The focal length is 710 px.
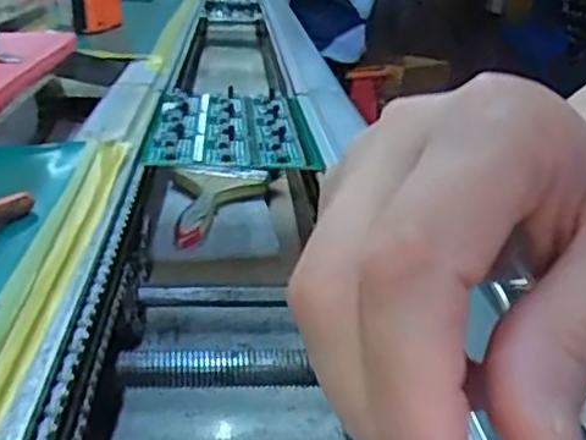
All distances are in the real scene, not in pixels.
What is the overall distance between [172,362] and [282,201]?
1.191 feet

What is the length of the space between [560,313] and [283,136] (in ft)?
1.40

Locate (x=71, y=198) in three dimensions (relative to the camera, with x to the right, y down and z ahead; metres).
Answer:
(-0.114, -0.011, 0.367)

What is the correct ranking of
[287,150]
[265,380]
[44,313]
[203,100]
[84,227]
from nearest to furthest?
1. [44,313]
2. [84,227]
3. [265,380]
4. [287,150]
5. [203,100]

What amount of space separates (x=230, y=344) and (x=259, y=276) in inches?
4.34

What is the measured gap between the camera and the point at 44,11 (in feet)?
3.15

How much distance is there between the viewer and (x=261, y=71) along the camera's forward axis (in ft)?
4.71

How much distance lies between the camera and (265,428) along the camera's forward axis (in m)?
0.39

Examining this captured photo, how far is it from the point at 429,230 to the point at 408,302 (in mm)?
12

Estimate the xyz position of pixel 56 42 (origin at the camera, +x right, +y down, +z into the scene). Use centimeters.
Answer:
(-23.6, -17.8, 71.3)

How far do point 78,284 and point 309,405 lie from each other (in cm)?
16.5

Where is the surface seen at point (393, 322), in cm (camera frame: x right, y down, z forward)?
(1.7, 1.7, 11.8)

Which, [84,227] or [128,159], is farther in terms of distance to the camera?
[128,159]

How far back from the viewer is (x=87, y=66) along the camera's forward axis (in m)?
0.76

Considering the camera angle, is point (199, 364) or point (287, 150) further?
point (287, 150)

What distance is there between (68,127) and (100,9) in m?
0.25

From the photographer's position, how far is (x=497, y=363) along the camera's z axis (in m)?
0.13

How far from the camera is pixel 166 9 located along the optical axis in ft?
5.03

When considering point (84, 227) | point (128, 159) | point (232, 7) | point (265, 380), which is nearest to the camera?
point (84, 227)

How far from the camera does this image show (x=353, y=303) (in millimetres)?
128

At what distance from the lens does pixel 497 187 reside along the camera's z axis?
128mm

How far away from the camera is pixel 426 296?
11.7 cm

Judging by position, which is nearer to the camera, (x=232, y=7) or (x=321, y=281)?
(x=321, y=281)
